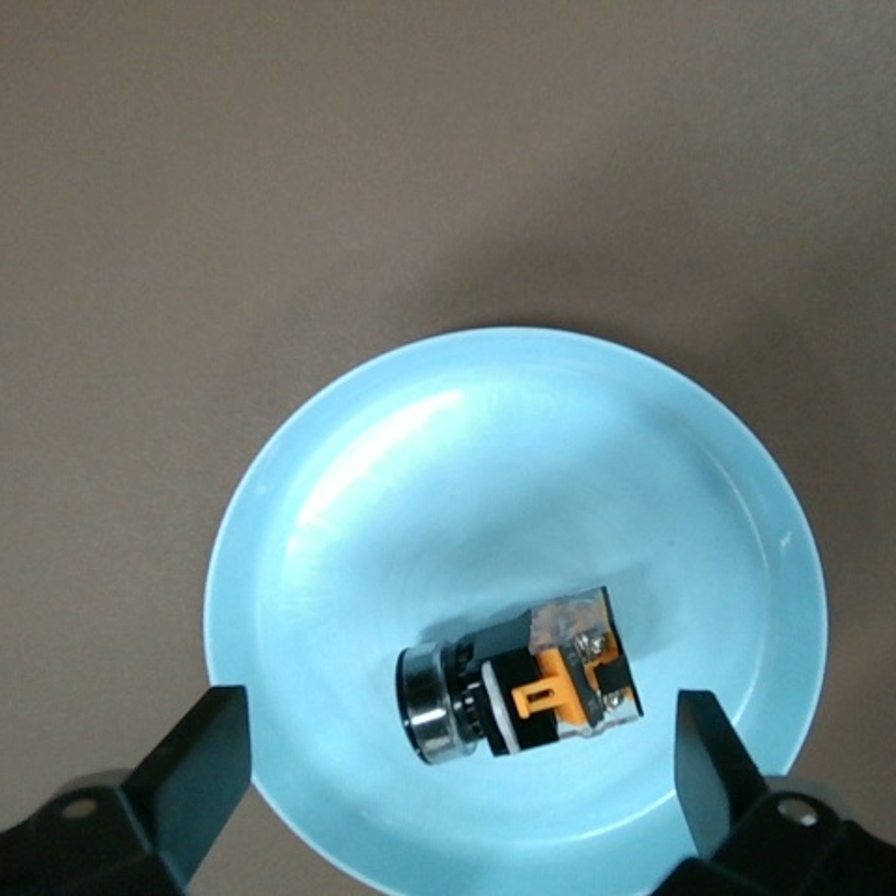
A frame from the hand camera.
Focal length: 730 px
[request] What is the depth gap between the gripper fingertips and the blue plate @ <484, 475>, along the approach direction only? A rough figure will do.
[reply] 6 centimeters
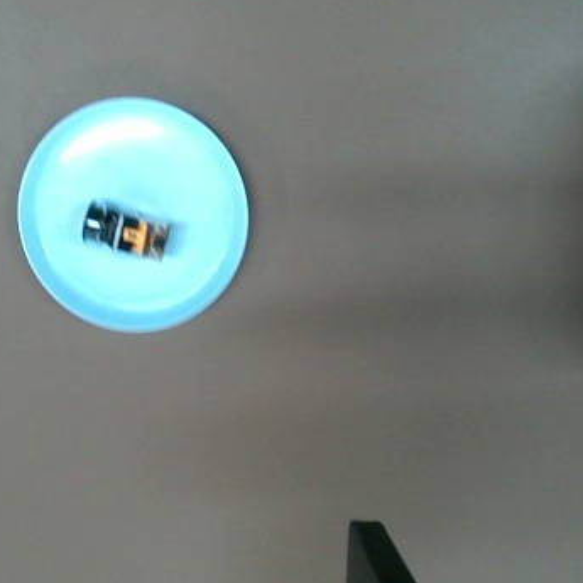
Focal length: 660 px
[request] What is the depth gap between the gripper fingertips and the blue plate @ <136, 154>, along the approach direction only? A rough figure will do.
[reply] 37 centimeters
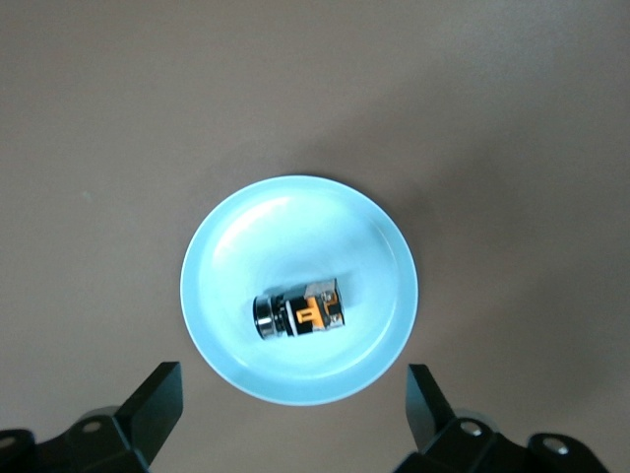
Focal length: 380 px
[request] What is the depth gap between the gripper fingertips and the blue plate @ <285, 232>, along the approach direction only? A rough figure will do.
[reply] 14 centimeters
